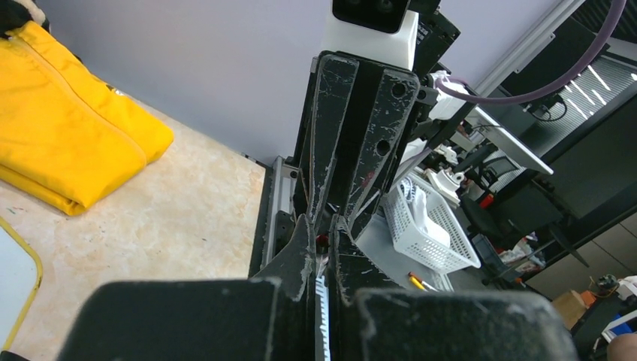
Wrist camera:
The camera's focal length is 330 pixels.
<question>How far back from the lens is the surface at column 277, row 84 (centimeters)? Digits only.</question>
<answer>75.3</answer>
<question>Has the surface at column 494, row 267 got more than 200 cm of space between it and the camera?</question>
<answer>yes</answer>
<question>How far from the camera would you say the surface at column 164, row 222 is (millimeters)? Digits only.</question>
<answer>503</answer>
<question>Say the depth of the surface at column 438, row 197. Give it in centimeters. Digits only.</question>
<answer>112.2</answer>
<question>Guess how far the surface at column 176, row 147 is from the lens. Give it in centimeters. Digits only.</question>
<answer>64.6</answer>
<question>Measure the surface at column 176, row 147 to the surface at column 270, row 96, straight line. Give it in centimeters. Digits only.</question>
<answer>24.7</answer>
